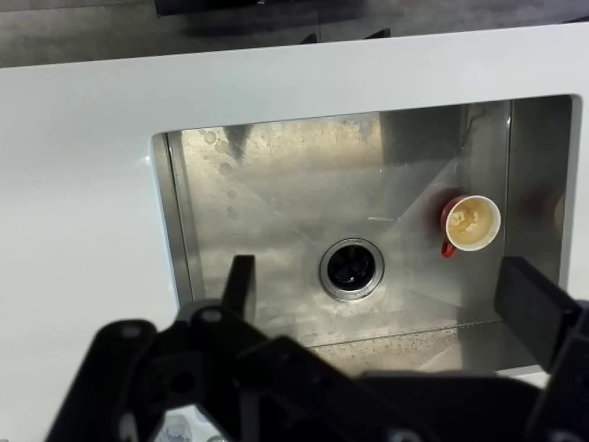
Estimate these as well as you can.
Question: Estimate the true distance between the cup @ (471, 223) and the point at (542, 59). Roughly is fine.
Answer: around 256mm

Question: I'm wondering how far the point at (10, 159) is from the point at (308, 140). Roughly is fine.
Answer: around 378mm

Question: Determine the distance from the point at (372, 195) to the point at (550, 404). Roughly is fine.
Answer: around 622mm

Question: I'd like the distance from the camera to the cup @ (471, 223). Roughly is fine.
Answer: around 716mm

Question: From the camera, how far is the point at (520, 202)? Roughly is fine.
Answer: around 702mm

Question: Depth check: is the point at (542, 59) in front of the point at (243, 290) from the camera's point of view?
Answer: no

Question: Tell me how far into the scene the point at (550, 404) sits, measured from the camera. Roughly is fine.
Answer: around 77mm

